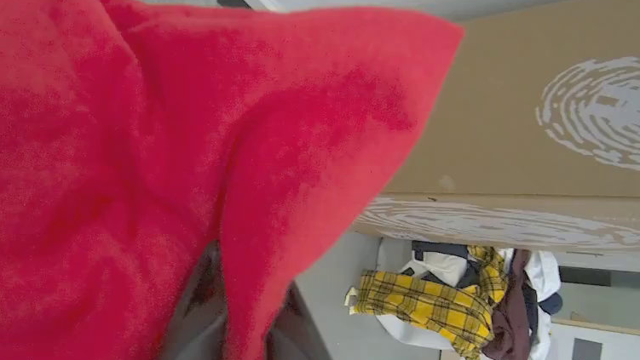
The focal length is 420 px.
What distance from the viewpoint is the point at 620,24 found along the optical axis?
39.8 centimetres

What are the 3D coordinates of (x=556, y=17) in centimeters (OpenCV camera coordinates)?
(20.8, -14.3, 43.3)

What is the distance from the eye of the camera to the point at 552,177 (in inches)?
15.22

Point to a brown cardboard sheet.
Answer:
(593,106)

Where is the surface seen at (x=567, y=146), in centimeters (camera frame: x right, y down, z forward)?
(19.9, -2.5, 38.5)

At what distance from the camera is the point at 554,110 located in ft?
1.314

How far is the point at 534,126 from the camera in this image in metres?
0.403

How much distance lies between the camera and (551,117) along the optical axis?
0.400m

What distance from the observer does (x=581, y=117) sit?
0.385 meters

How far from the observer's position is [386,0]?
58.3 cm

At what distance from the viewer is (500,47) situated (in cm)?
44.8
